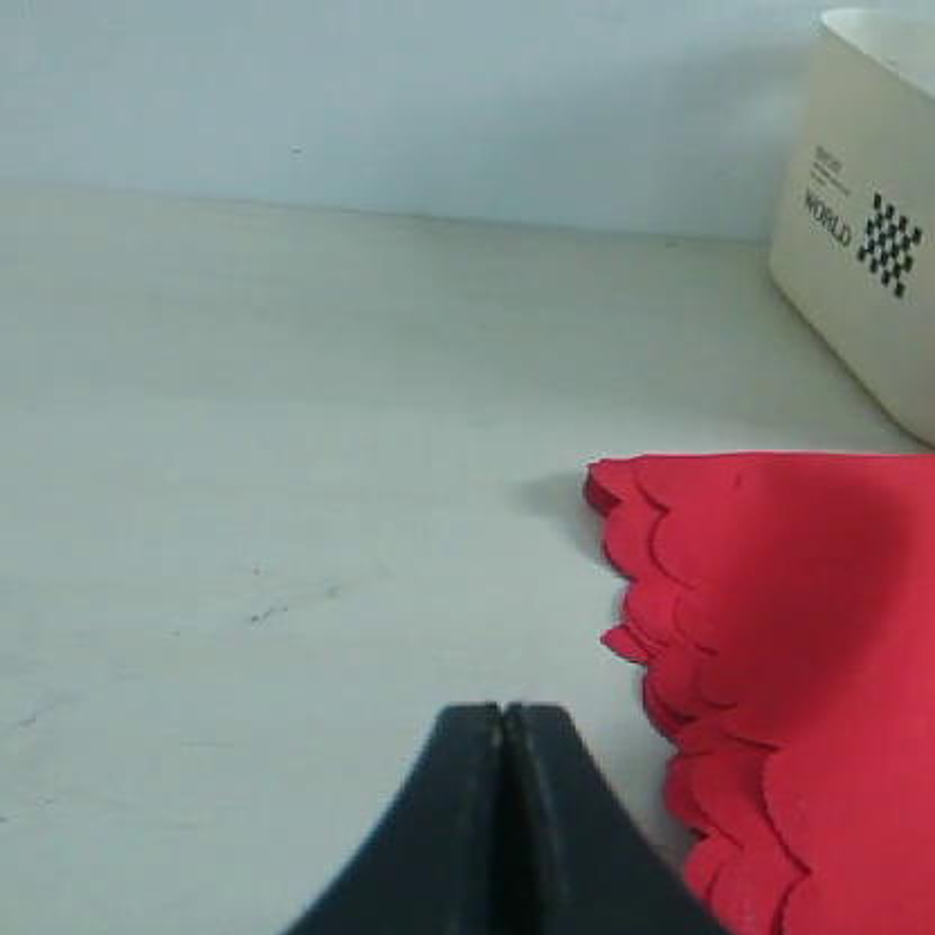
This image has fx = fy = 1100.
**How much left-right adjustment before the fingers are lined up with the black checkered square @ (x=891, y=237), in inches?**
Around 6.9 in to the right.

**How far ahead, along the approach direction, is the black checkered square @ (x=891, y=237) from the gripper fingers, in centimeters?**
Approximately 40.8 cm.

